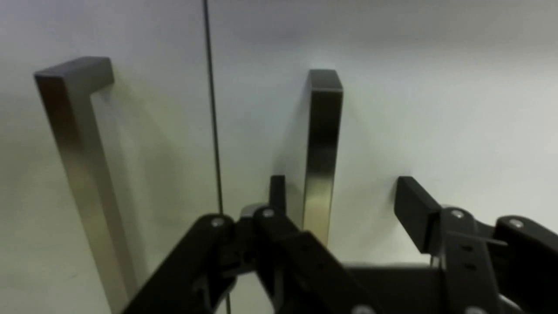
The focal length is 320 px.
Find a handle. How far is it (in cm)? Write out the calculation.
Position in the image: (326, 93)
Endpoints: (306, 156), (336, 157)
Size in the image = √((336 − 306)² + (157 − 156)²) = 30 px
Actual size ≈ 1.2 cm
Depth = focal length × actual size / size in the image = 320 × 1.2 / 30 = 12.8 cm
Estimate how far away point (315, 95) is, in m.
0.12
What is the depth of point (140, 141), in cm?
16.5
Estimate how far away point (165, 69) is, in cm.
14.6
